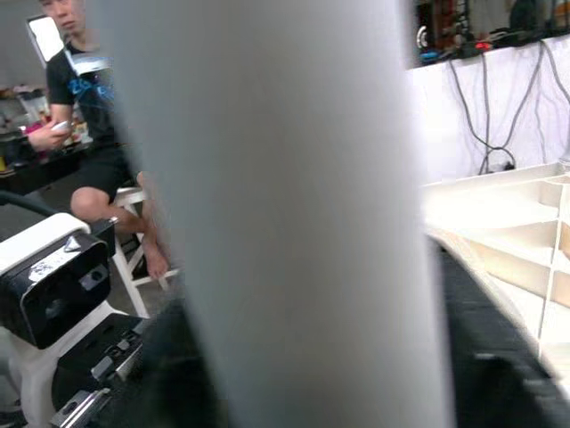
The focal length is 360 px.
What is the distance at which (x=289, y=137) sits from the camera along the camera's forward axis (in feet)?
0.17

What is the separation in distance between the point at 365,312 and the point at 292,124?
0.107 ft

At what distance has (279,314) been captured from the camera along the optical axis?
60 mm

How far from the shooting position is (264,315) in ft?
0.20

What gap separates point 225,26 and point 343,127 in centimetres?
2.2

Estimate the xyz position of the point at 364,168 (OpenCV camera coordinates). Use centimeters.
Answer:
(1.2, -0.6, 5.6)

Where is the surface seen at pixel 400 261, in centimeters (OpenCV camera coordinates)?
(1.9, 0.9, 6.1)

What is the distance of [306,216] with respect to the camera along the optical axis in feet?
0.18

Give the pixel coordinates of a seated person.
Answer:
(99, 135)

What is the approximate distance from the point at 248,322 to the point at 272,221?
0.064ft

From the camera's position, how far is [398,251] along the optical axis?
0.06 m

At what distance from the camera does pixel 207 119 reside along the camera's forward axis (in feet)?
0.18

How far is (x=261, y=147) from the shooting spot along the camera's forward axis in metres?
0.05

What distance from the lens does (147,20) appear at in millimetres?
50
